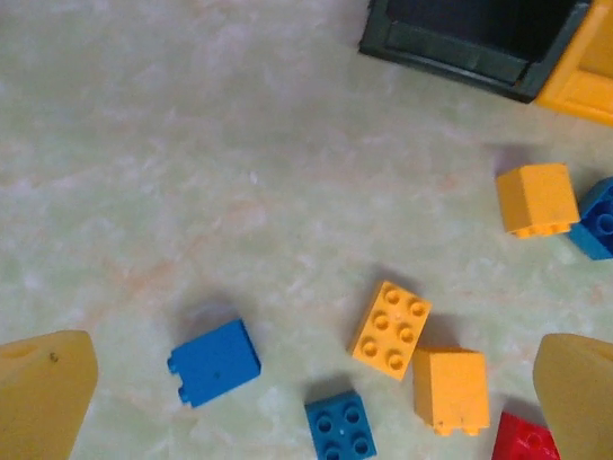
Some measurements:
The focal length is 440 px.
The orange bin at 605,62, compared to the blue lego at 214,363, appears on the right side in the image.
Which way the blue lego at 214,363 moves to reach the yellow brick at 392,324, left or right in the image: right.
The answer for where the yellow brick at 392,324 is vertically in the image relative to the orange bin at 605,62 is down.
the on-screen vertical direction for getting the blue lego at 214,363 to the orange bin at 605,62 is up
